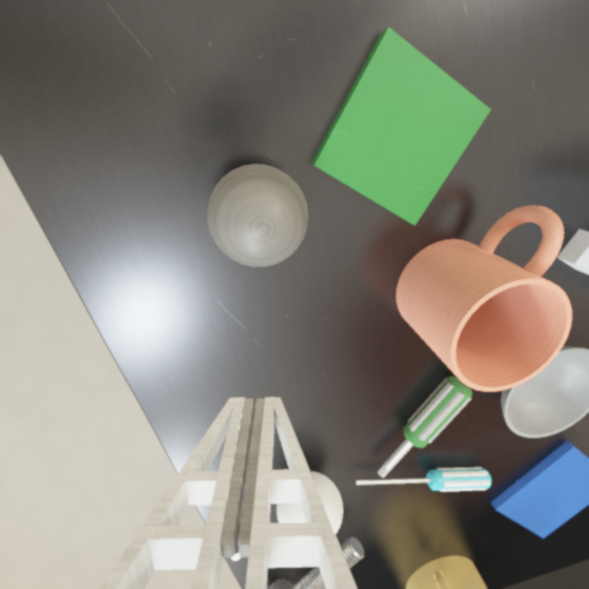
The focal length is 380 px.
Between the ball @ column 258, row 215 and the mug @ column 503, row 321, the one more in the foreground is the ball.
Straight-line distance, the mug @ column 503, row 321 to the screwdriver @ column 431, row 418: 10 cm.
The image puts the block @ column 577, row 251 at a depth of 28 cm.
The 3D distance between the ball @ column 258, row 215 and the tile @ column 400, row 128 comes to 11 cm.
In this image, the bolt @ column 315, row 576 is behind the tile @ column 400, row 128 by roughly 15 cm.
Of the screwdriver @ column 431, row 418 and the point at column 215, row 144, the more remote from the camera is the screwdriver @ column 431, row 418.
